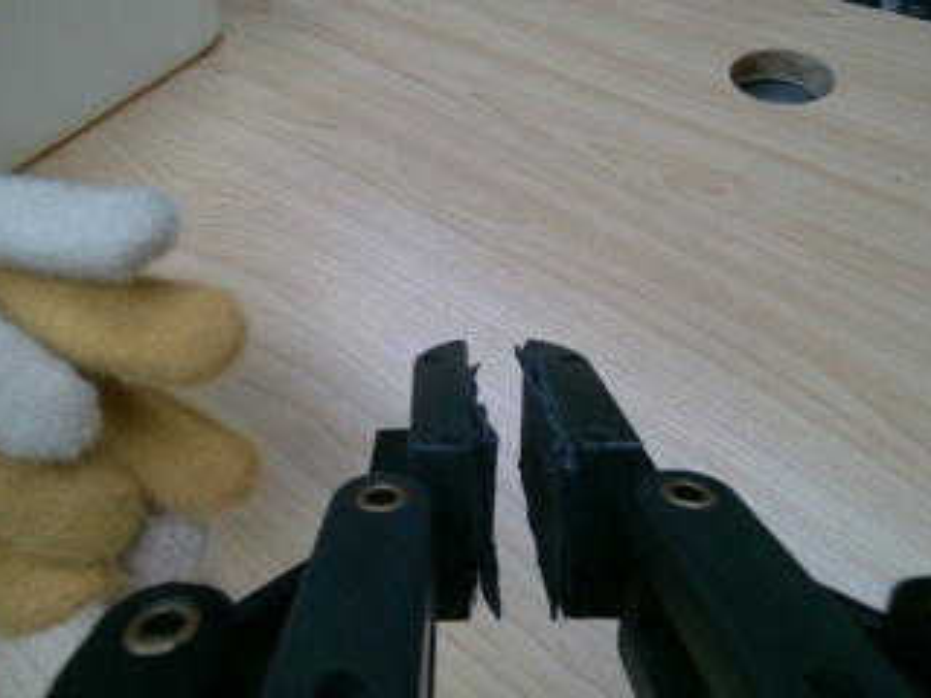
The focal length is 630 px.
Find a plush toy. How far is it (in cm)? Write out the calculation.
Location: (16, 455)
Edge pixels: (42, 181), (42, 626)
Apparent size = 626 − 181 = 445 px
Physical size ≈ 9.4 cm
Distance from the camera = focal length × physical size / apparent size = 630 × 9.4 / 445 = 13.3 cm
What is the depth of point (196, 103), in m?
0.355
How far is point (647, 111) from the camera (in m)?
0.315
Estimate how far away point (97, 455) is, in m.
0.139
